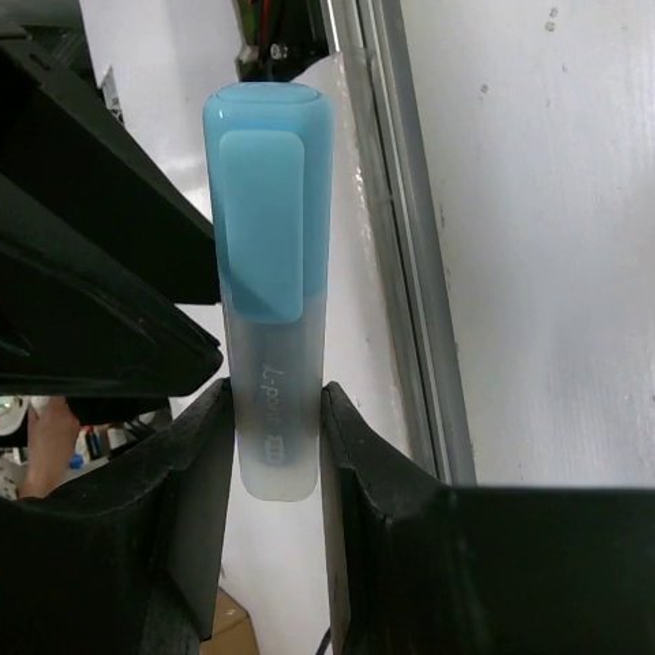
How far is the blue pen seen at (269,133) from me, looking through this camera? It's roughly 8.9 cm from the lens.
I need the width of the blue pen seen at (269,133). About 2.2 cm across.
